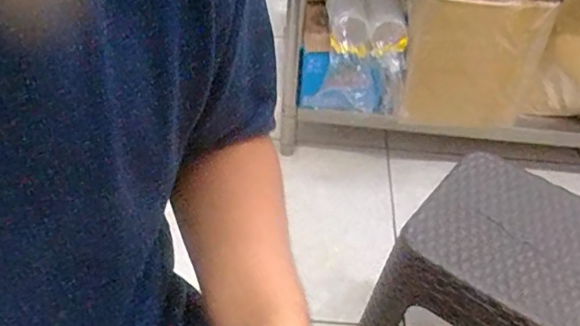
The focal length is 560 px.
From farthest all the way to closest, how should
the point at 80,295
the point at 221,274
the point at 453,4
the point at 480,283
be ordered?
the point at 453,4
the point at 480,283
the point at 80,295
the point at 221,274

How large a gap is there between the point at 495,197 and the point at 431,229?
5.43 inches

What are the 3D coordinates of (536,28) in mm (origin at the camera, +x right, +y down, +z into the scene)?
(573, -312, 1281)

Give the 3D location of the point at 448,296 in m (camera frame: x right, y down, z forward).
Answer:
(0.212, 0.178, 0.746)

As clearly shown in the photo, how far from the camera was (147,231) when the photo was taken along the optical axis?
16.59 inches

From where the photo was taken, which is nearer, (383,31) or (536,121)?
(383,31)

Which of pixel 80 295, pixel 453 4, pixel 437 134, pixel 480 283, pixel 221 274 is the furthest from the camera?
pixel 437 134

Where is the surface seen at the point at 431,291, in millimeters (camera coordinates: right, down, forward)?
(192, 175, 761)

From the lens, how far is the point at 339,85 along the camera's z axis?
1.307m

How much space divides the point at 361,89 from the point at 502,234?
0.565 meters

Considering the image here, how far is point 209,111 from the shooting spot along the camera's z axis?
0.413 metres

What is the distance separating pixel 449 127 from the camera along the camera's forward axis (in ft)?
5.216

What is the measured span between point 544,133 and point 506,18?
484 millimetres

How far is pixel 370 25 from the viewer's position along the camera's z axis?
1.372 meters

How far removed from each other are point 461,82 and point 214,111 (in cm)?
114.5

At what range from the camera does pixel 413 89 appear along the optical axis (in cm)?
149.7

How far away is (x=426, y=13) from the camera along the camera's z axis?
4.309ft

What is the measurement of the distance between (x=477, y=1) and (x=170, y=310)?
1.093m

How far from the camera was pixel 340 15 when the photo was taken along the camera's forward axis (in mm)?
1343

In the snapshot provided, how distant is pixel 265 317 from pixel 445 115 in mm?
1275

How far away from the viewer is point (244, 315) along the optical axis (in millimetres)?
350

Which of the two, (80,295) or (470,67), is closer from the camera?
(80,295)

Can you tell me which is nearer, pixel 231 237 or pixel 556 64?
pixel 231 237
